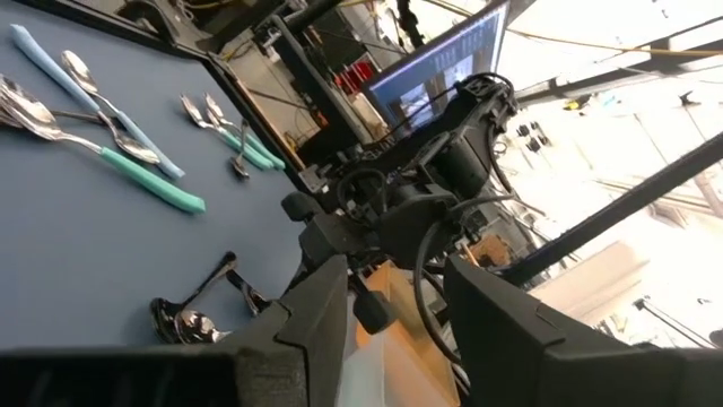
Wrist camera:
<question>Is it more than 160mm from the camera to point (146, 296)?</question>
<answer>Yes</answer>
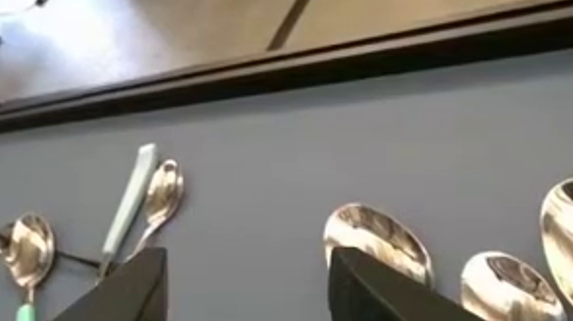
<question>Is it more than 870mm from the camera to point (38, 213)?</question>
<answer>No</answer>
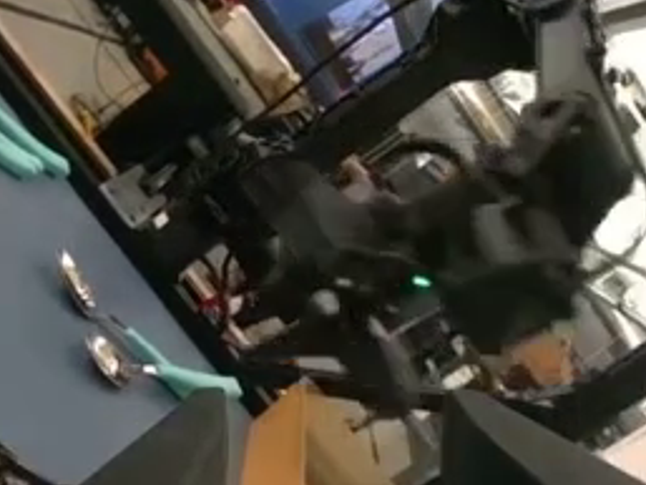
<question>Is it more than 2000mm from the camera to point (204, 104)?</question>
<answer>No</answer>
